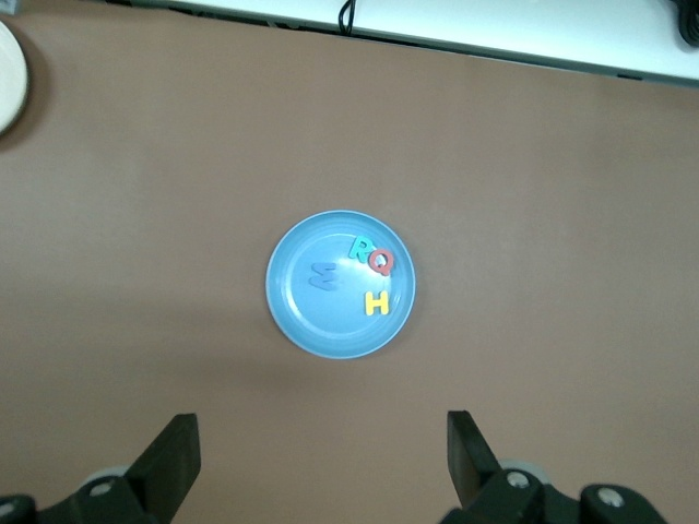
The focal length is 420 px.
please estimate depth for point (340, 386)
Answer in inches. 22.7 inches
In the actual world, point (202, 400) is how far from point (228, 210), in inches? 10.3 inches
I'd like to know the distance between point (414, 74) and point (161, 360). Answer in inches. 20.9 inches
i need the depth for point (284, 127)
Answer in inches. 23.2 inches
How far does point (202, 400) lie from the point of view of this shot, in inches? 22.6 inches
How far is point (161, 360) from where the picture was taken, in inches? 22.6 inches
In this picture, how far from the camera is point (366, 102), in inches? 23.3 inches
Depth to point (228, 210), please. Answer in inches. 23.0 inches
